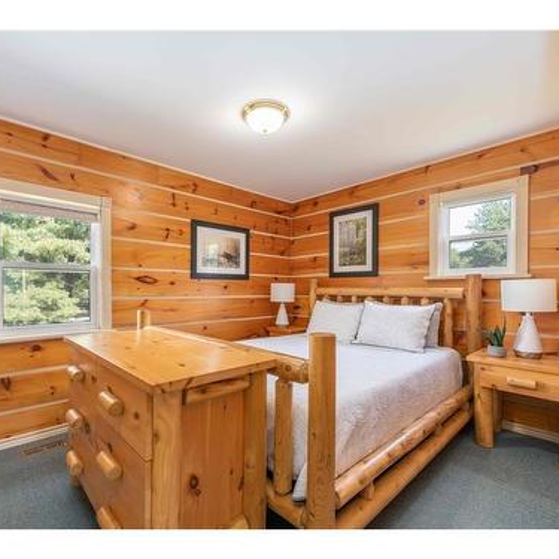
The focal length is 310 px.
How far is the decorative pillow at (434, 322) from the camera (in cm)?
255.5
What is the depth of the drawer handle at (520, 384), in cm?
198.0
